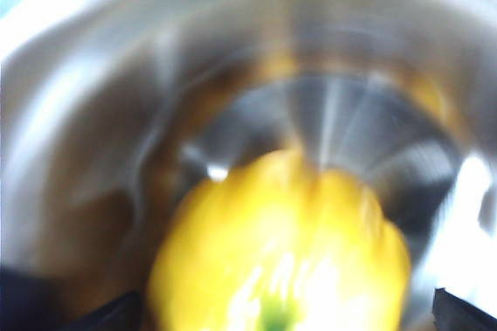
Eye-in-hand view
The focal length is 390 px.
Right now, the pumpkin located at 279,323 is 1.8 cm from the gripper tips.
